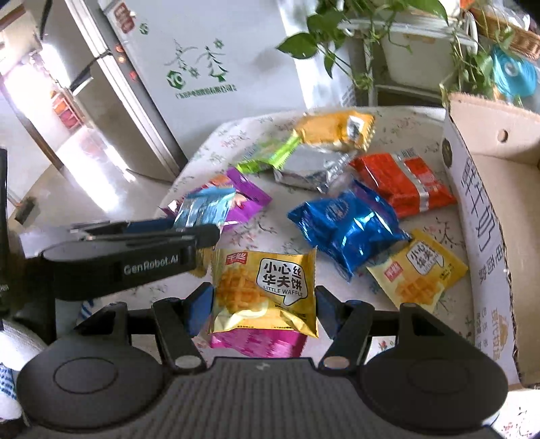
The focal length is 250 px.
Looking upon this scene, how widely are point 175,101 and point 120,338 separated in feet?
2.280

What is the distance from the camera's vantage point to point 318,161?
26.5 cm

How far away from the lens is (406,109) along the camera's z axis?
351mm

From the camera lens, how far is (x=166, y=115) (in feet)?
2.253

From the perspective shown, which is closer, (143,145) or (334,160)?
(334,160)

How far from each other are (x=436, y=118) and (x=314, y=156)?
0.853ft

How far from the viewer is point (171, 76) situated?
52.0cm

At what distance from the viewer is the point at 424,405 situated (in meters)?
0.034

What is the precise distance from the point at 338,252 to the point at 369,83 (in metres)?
0.311

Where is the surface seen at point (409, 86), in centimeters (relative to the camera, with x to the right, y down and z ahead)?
(38.1, -37.4, 48.9)

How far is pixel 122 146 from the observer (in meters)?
0.937

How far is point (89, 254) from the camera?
96mm

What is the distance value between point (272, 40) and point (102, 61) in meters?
0.549

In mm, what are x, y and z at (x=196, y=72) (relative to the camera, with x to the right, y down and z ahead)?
(-150, -358, 473)

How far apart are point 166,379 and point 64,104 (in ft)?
16.347

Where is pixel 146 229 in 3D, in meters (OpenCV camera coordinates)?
(-0.101, -0.001, 0.203)

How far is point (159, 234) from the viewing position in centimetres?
13.5

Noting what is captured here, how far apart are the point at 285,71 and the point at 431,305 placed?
412 mm

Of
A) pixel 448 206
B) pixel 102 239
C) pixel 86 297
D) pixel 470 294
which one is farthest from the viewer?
pixel 448 206

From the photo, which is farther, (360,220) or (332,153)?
(332,153)

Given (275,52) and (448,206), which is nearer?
(448,206)

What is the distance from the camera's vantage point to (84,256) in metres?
0.094

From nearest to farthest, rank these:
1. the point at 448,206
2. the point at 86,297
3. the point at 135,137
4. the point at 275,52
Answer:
the point at 86,297, the point at 448,206, the point at 275,52, the point at 135,137
